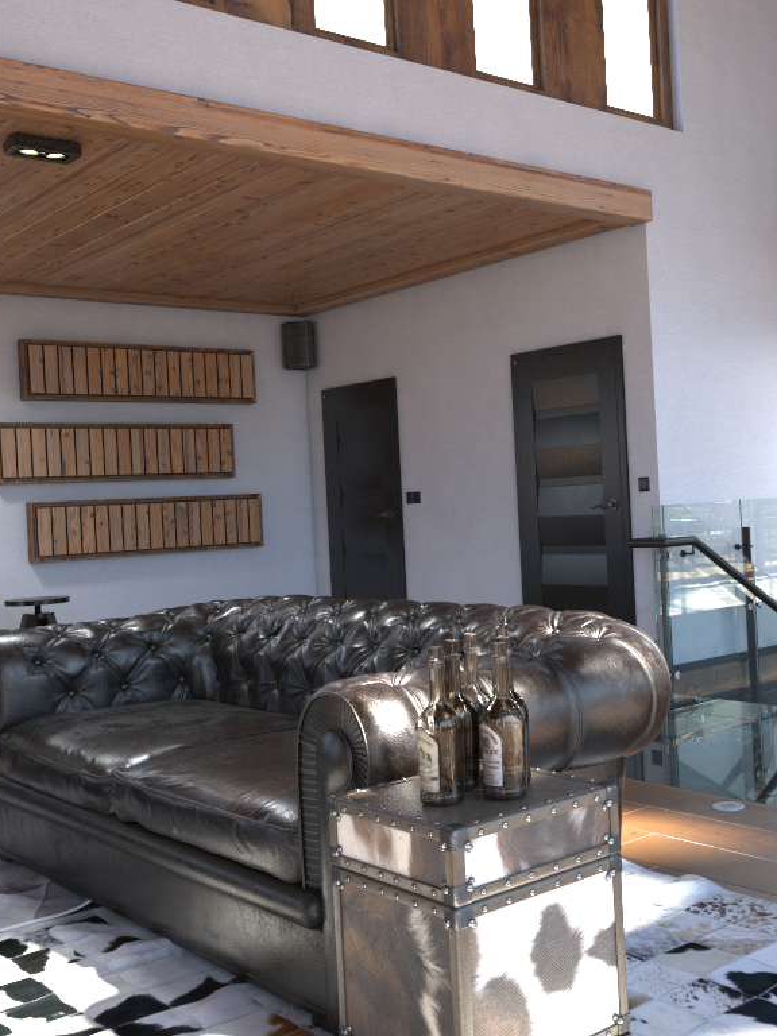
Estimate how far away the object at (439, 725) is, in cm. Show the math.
Edge pixels: (435, 646), (442, 805)
Actual span ~ 29.4 cm
Span in pixels = sqrt((442 - 435)**2 + (805 - 646)**2) = 159 px
Focal length ~ 1200 px
Depth = focal length * actual span / span in pixels = 1200 * 29.4 / 159 = 221.9 cm
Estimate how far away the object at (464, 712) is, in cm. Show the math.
Edge pixels: (444, 640), (474, 787)
Actual span ~ 29.0 cm
Span in pixels = sqrt((474 - 444)**2 + (787 - 640)**2) = 150 px
Depth = focal length * actual span / span in pixels = 1200 * 29.0 / 150 = 232.0 cm
